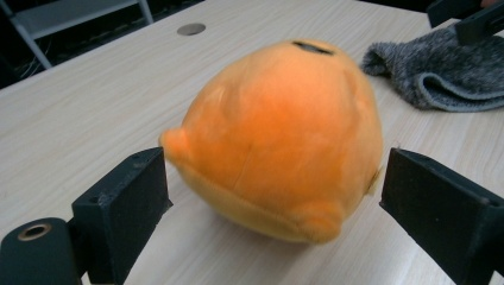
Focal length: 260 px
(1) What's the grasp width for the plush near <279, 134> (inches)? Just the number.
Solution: 4.3
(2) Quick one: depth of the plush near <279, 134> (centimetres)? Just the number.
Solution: 12.3
